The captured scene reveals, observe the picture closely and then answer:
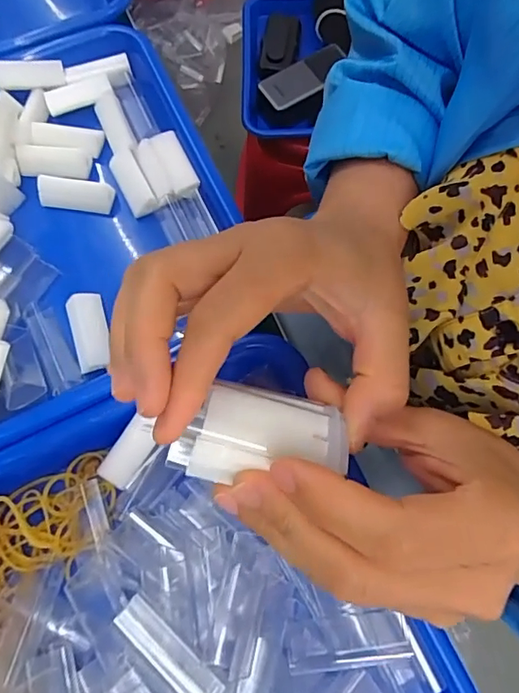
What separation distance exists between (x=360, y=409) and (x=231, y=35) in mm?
1264

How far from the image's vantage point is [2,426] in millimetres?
282

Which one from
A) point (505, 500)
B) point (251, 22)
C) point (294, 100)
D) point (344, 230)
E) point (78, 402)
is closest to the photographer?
point (505, 500)

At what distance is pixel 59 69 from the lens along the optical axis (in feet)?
1.11

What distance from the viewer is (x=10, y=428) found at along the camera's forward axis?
0.925 ft

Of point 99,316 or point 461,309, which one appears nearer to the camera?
point 461,309

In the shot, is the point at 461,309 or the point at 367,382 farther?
the point at 461,309

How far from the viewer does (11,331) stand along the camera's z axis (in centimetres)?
31.0

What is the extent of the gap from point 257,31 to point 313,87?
18.5cm

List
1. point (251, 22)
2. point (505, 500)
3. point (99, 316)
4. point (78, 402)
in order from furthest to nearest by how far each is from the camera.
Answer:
point (251, 22) → point (99, 316) → point (78, 402) → point (505, 500)

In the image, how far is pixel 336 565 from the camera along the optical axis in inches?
6.42

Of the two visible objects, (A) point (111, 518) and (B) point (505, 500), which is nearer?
(B) point (505, 500)

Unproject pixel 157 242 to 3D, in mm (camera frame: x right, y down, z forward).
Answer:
(-71, -76, 355)

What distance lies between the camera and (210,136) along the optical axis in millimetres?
1219

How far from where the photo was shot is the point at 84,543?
0.940 feet

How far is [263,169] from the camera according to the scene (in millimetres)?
721

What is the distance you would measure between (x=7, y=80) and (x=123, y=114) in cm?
8.2

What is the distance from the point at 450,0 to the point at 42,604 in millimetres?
368

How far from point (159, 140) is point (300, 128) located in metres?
0.36

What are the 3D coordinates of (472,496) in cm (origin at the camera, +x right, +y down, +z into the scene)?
(6.6, 4.4, 16.2)

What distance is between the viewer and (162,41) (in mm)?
1085

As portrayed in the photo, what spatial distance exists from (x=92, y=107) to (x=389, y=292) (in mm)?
263

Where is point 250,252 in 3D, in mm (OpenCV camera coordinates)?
(-3, -36, 185)
